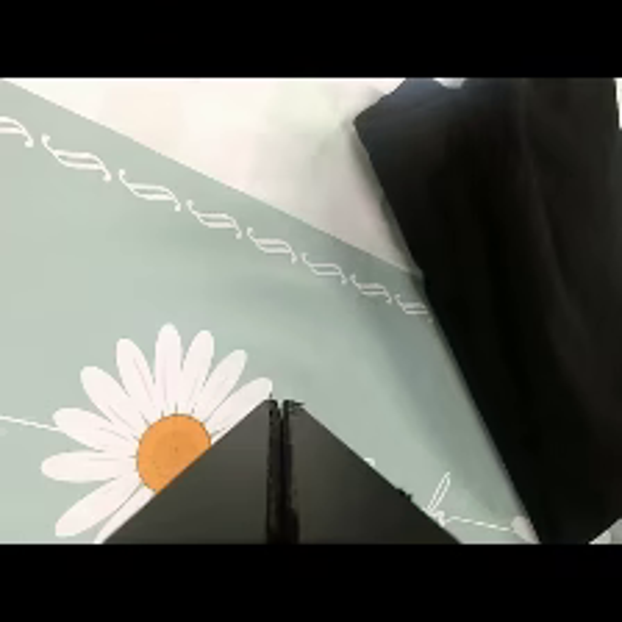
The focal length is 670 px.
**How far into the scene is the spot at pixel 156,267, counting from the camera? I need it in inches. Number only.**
12.0

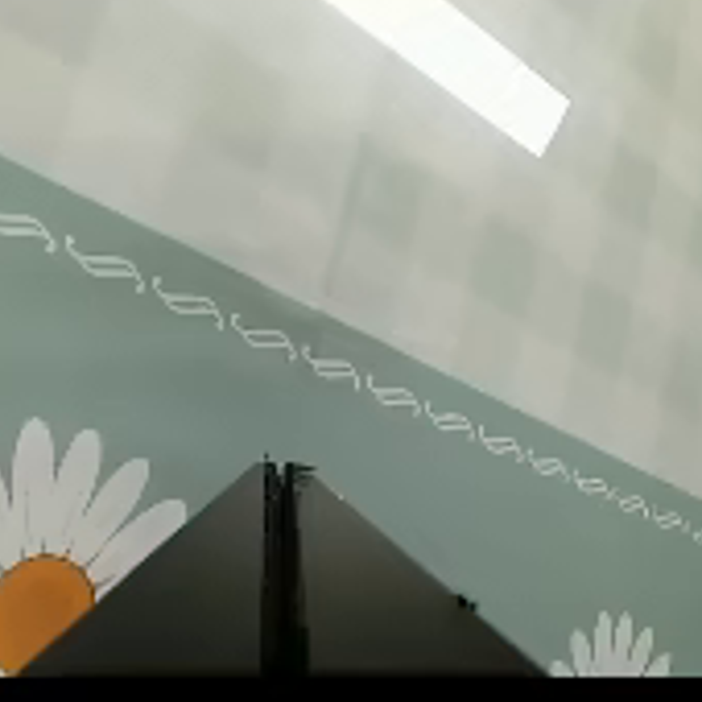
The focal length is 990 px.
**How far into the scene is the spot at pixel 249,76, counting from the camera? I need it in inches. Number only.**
14.4

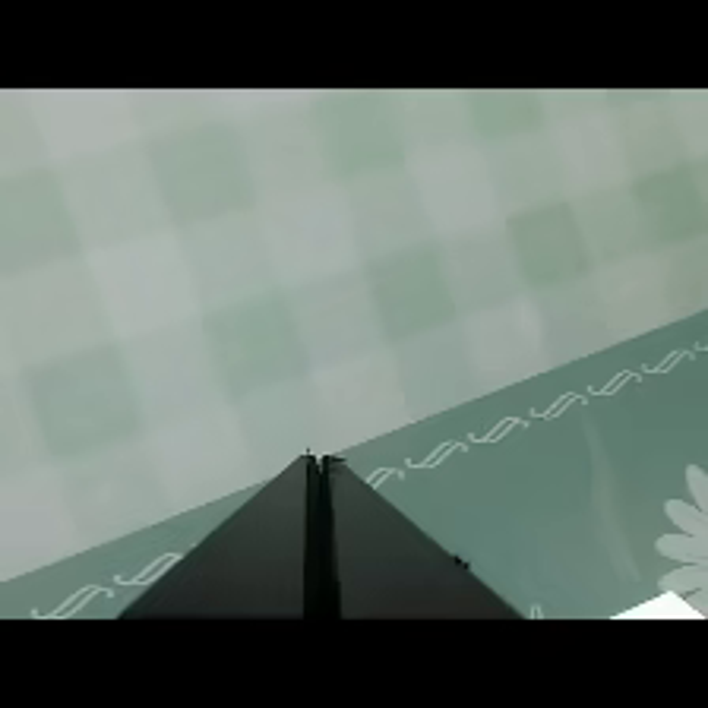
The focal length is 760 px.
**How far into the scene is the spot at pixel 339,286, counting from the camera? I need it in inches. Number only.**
13.9

